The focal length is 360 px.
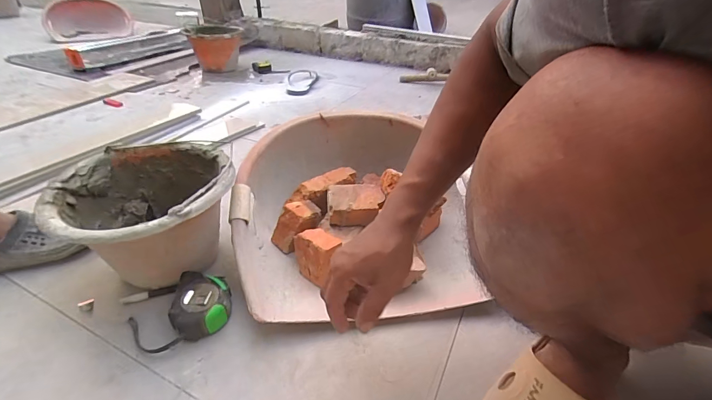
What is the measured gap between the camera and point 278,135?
68.6 cm

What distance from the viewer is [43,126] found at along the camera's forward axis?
3.327ft

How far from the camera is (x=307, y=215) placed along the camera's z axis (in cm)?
60.2

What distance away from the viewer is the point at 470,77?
35.8cm

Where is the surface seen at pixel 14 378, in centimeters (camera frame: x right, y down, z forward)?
(-42.9, 22.4, 44.6)

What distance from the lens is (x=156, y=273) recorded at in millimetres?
545

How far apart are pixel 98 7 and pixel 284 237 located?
7.784ft

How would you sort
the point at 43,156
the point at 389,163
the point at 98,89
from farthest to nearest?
the point at 98,89, the point at 43,156, the point at 389,163

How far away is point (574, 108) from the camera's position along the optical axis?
0.501 ft

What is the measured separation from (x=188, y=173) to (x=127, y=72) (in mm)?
1092

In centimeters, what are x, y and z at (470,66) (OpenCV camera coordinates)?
(11.3, -13.1, 35.6)

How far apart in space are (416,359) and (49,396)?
455 millimetres

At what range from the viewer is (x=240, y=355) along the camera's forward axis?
482 mm

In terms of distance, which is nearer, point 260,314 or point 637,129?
point 637,129

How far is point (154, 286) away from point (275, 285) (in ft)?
0.633

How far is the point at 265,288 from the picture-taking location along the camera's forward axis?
0.534 m

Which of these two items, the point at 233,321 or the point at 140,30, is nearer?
the point at 233,321

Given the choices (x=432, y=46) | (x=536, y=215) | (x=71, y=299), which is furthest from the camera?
(x=432, y=46)

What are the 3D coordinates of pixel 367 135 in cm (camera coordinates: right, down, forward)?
(2.3, -13.5, 75.6)

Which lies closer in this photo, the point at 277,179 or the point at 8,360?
the point at 8,360

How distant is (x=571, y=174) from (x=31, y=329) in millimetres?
683

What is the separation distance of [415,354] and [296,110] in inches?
37.20

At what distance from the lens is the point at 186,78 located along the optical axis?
1.460 m
